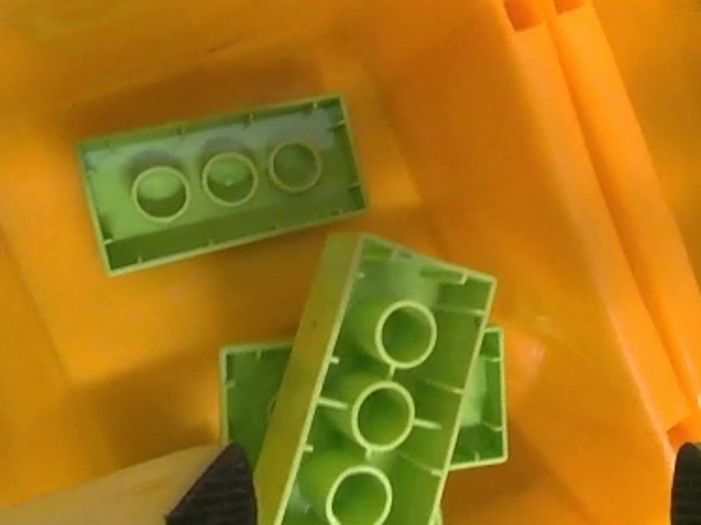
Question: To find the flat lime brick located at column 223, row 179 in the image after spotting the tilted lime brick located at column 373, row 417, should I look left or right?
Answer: left

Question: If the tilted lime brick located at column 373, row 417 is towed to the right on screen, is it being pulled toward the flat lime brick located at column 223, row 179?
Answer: no

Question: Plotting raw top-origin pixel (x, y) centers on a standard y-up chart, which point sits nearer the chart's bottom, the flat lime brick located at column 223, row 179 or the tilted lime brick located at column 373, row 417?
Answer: the flat lime brick

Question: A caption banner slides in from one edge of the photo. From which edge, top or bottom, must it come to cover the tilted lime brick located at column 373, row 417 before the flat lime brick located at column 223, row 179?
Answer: bottom

